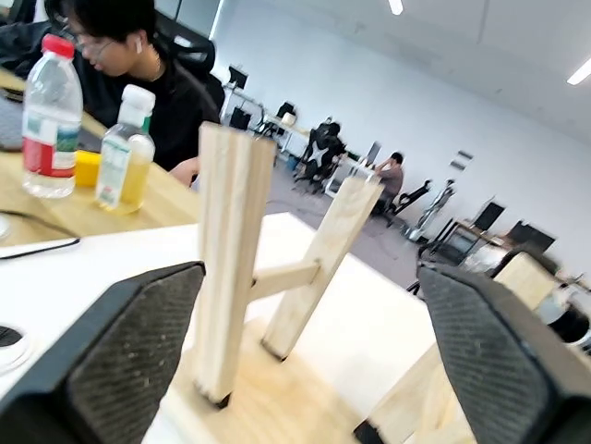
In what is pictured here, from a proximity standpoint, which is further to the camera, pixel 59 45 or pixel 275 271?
pixel 59 45

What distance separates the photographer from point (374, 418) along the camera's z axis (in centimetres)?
28.2

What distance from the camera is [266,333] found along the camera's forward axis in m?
0.343

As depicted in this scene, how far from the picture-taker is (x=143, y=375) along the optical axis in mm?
64

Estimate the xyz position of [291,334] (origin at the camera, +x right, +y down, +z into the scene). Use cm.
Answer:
(-1.6, 10.5, 32.5)

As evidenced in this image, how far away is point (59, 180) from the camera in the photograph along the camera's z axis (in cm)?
43.5

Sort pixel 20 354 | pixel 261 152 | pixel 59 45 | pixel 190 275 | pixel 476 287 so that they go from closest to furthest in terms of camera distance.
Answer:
pixel 476 287
pixel 190 275
pixel 261 152
pixel 20 354
pixel 59 45

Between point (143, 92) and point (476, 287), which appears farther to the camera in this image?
point (143, 92)

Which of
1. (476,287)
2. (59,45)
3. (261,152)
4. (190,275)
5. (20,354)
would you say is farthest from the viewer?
(59,45)

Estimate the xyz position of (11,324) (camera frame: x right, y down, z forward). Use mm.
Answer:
(-266, 72, 249)

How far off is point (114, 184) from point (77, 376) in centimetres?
52.4

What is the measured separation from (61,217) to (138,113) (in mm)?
198

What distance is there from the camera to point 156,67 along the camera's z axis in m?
0.869

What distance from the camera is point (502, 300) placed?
6.4 cm

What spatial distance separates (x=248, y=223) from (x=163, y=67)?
39.35 inches

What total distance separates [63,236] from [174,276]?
417 millimetres

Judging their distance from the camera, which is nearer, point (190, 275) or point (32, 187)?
point (190, 275)

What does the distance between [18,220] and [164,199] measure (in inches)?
10.27

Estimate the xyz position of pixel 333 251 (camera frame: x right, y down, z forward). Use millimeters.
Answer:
(30, 7, 288)

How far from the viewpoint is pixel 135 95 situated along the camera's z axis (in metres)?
0.435

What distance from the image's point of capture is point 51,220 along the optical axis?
39.1 centimetres

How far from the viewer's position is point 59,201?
1.439 feet

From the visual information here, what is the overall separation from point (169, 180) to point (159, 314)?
0.731m
